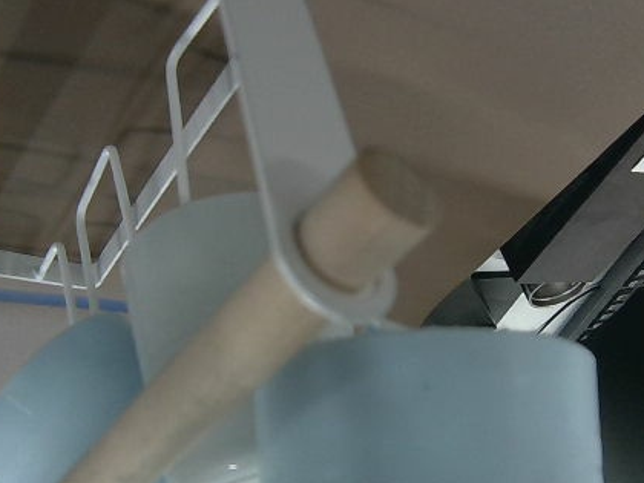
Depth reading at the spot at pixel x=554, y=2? 291 millimetres
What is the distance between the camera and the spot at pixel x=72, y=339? 241 millimetres
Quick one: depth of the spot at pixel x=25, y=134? 284 millimetres
